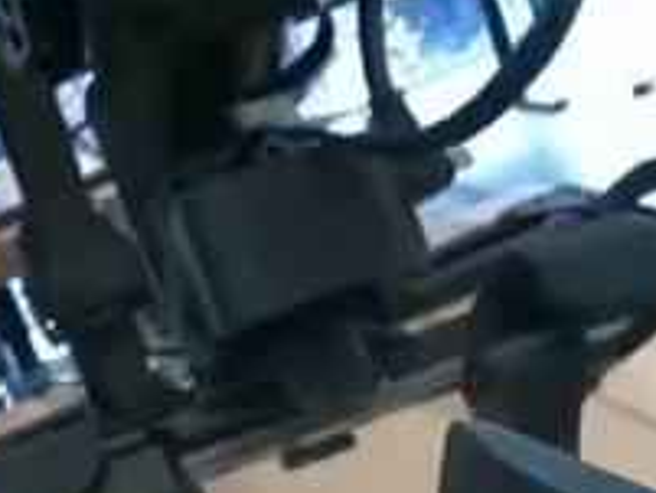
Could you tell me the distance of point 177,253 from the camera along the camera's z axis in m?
0.24

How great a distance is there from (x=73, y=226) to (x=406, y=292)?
444mm

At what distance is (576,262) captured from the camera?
0.931 feet

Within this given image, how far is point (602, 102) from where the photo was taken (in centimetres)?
433.9

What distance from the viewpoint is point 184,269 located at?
0.792ft

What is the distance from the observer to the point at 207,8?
242mm

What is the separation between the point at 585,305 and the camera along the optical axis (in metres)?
0.28

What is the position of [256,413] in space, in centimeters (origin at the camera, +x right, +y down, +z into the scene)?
(-1.9, 4.2, 27.2)

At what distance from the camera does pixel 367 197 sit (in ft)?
0.79

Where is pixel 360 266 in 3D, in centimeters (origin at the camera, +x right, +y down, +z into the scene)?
(0.6, 0.4, 23.7)

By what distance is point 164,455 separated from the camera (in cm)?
26.2

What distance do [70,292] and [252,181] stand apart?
0.47m

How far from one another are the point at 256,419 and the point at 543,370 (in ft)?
0.23

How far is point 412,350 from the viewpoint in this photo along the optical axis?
0.942 ft

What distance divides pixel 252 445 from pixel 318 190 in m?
0.08

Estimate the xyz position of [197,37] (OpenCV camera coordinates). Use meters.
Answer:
(-0.031, -0.049, 0.251)
